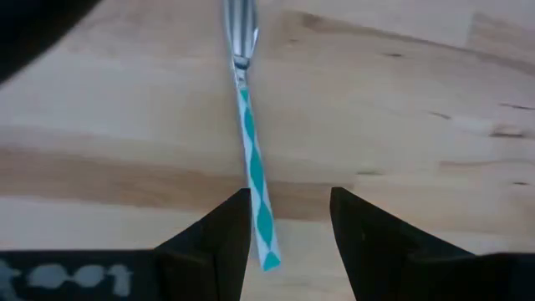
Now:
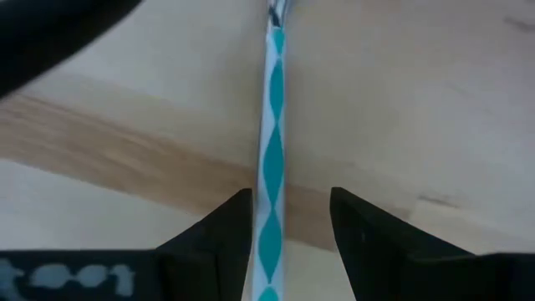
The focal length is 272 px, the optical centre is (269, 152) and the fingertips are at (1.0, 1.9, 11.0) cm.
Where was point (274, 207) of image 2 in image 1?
[262, 198]
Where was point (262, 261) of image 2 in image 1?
[261, 234]
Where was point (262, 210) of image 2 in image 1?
[255, 200]
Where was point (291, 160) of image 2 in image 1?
[267, 164]
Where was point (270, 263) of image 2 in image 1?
[267, 236]
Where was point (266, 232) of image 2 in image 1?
[260, 214]
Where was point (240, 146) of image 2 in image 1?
[227, 162]
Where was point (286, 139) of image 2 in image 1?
[261, 151]
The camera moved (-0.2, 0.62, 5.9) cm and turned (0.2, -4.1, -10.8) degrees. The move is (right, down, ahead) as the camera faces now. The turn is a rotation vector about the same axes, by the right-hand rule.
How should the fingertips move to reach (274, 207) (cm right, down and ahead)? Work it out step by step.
In image 1: (262, 198)
Lens distortion: small
Corrected for the turn = (262, 198) rotated by (-0.2, 4.1, 10.8) degrees = (273, 199)
Shift in y = 199 − 207 = -8 px, too small to triangulate
Estimated depth ≈ 13.3 cm
Right of the camera = (x − centre x) × depth / focal length = (274 − 269) × 13.3 / 272 = 0.2 cm
Down from the camera = (y − centre y) × depth / focal length = (207 − 152) × 13.3 / 272 = 2.7 cm
From the fingertips = (right, down, depth) − fingertips = (0.2, 2.7, 13.3) − (1.0, 1.9, 11.0) = (-0.8, 0.8, 2.3) cm
Between the fingers? no
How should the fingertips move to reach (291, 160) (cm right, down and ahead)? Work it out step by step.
In image 1: (267, 164)
Lens distortion: small
Corrected for the turn = (267, 164) rotated by (-0.2, 4.1, 10.8) degrees = (284, 166)
Shift in x = 284 − 291 = -7 px, too small to triangulate
Estimated depth ≈ 13.2 cm
Right of the camera = (x − centre x) × depth / focal length = (291 − 269) × 13.2 / 272 = 1.1 cm
Down from the camera = (y − centre y) × depth / focal length = (160 − 152) × 13.2 / 272 = 0.4 cm
From the fingertips = (right, down, depth) − fingertips = (1.1, 0.4, 13.2) − (1.0, 1.9, 11.0) = (0.1, -1.5, 2.2) cm
Between the fingers? no
